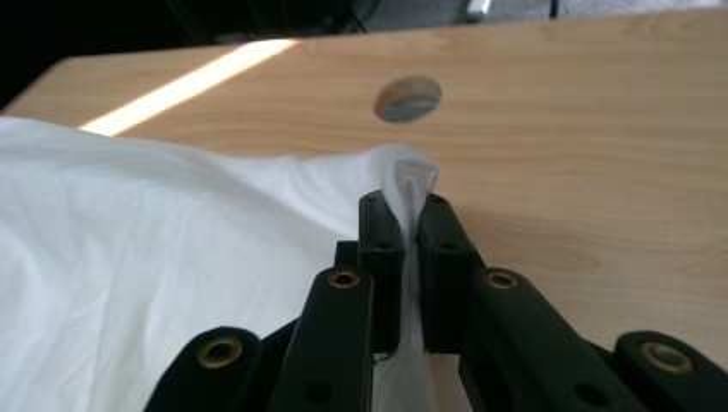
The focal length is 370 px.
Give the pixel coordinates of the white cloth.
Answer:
(172, 258)

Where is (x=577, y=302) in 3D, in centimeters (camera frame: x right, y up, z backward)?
(9.2, -4.2, -15.9)

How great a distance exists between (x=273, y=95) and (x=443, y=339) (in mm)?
286

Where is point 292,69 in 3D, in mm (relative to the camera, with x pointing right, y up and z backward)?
(-64, 123, -336)

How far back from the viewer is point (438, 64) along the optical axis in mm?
279

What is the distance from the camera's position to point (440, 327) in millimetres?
80

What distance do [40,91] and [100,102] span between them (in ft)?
0.536

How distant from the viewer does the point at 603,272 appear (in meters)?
0.163

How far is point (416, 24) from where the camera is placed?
4.703 ft

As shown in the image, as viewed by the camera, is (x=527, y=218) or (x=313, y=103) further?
(x=313, y=103)

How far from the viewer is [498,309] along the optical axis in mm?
64

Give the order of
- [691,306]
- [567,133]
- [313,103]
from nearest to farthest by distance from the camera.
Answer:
[691,306] → [567,133] → [313,103]

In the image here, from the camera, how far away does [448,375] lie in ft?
0.494

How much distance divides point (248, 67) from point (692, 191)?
13.77 inches

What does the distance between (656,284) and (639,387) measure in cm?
13.0

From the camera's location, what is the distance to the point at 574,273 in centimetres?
16.6

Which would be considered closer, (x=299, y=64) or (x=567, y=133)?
(x=567, y=133)

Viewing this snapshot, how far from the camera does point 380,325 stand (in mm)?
82
